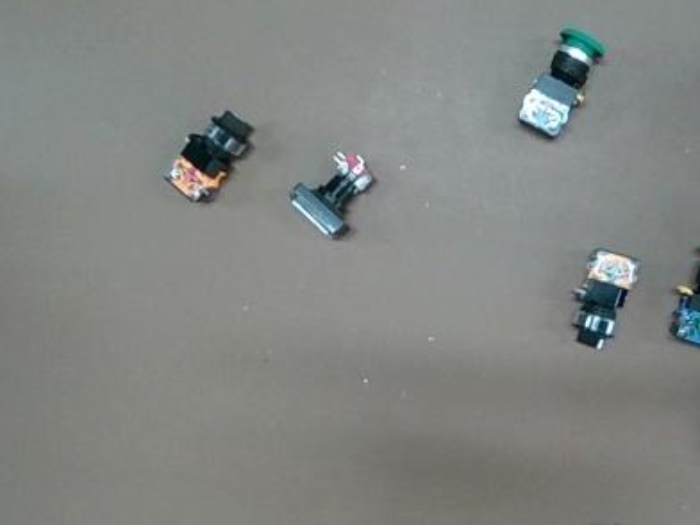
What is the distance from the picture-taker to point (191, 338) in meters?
0.628

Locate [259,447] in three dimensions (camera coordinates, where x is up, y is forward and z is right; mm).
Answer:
(-165, 620, -79)

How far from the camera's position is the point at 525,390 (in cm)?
56.9

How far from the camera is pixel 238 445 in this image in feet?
2.047

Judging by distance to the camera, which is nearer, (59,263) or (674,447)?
(674,447)

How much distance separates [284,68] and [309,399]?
0.930 feet

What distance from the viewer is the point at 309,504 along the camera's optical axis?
61.3 cm

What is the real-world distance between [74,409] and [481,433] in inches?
14.58

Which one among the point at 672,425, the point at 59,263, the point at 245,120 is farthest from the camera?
the point at 59,263

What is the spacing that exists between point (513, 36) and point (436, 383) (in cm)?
29.5

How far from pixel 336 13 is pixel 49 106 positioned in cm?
26.7

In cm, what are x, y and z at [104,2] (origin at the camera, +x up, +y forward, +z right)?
(22.2, 63.2, -20.8)

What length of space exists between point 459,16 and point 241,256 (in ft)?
0.892

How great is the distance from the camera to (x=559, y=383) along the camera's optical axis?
1.846 ft

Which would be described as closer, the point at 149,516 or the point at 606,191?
the point at 606,191

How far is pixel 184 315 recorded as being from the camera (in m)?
0.629

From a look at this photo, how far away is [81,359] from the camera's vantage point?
2.136 ft

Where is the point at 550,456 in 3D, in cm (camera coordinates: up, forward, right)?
(-16.6, 56.7, 17.1)

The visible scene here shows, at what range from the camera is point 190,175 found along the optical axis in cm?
59.5

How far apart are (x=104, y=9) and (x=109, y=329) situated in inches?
10.93

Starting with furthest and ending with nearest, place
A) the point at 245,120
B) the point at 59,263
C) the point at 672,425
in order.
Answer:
the point at 59,263, the point at 245,120, the point at 672,425

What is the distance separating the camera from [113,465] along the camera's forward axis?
65.0 centimetres

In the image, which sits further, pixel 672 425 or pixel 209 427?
pixel 209 427
